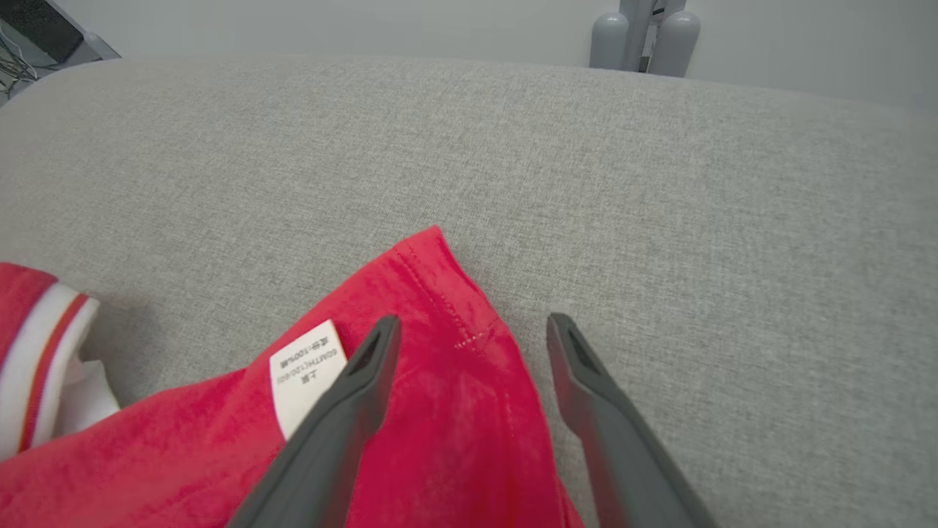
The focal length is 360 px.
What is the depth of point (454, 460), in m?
0.111
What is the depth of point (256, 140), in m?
0.211
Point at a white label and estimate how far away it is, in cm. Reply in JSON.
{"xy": [303, 369], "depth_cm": 12.2}
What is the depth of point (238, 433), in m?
0.119
